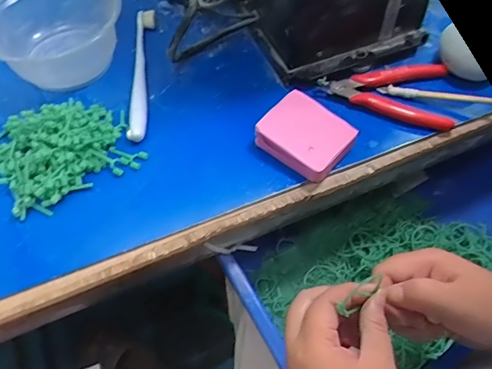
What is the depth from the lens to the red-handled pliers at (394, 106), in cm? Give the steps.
Edge pixels: (329, 83), (455, 124)
Actual size across the line of sight ≈ 12.4 cm
Size in the image = √((455 - 329)² + (124 - 83)²) = 133 px
Focal length ≈ 460 px
Distance = focal length · actual size / size in the image = 460 · 12.4 / 133 = 42.9 cm
